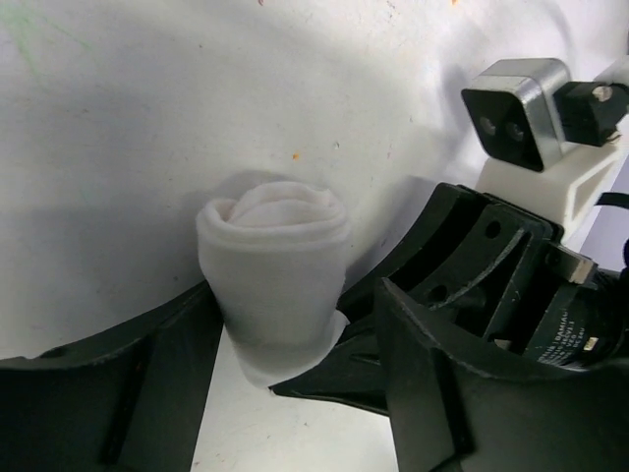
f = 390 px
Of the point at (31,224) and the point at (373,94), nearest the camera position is the point at (31,224).
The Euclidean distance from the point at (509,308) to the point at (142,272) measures 14.3 cm.
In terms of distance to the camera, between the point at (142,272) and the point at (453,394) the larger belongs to the point at (142,272).
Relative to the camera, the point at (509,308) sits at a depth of 15.8 cm.
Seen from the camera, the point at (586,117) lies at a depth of 14.6 cm.
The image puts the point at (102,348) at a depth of 7.6 cm.
